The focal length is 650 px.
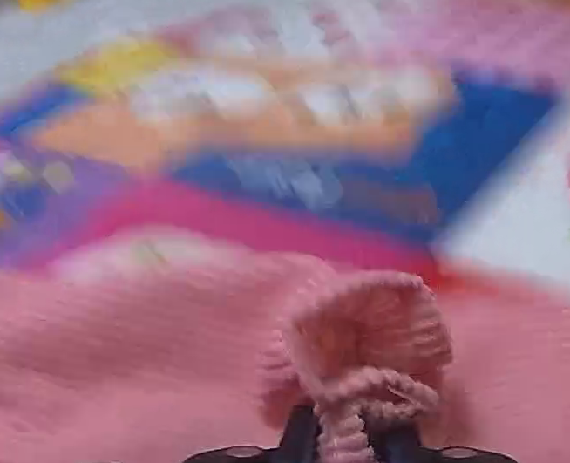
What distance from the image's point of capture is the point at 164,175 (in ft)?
1.274

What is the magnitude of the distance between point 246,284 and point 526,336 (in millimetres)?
107

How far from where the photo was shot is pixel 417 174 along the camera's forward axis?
327 millimetres

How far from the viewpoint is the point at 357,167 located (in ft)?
1.139

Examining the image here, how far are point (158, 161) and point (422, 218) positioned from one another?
0.616 feet

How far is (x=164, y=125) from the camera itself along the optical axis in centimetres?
46.0

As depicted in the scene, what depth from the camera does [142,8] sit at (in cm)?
89.3

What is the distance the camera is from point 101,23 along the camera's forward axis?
0.877 meters

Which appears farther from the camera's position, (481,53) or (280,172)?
(481,53)

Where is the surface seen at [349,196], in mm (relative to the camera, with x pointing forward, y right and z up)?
(322, 32, 17)

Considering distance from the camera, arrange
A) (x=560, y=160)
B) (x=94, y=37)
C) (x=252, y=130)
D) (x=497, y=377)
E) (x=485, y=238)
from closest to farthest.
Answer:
1. (x=497, y=377)
2. (x=485, y=238)
3. (x=560, y=160)
4. (x=252, y=130)
5. (x=94, y=37)

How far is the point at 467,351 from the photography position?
0.217 meters

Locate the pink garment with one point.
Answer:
(131, 386)

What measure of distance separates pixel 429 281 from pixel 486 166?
0.320 feet

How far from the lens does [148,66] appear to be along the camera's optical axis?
60.1 cm

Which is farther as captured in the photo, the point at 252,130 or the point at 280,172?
the point at 252,130

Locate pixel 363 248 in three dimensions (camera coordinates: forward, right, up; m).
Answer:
(0.282, 0.034, -0.008)

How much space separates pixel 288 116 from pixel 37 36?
27.33 inches
